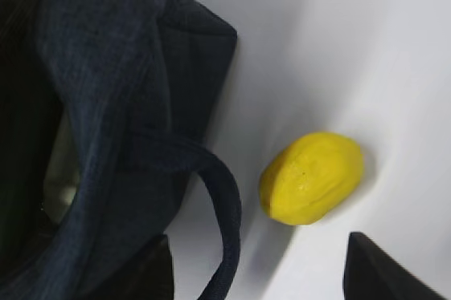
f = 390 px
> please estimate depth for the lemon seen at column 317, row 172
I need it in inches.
8.9 inches
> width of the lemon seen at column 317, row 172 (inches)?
1.8 inches
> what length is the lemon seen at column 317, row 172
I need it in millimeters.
67 millimeters
